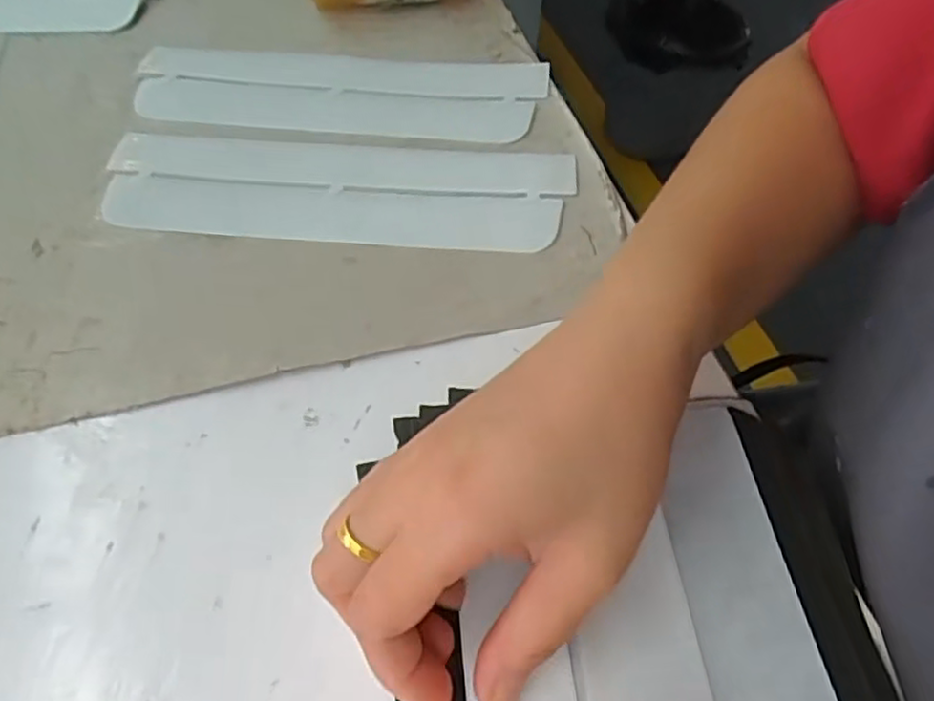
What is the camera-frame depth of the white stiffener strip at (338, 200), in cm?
34.6
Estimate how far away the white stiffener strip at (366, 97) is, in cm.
38.8
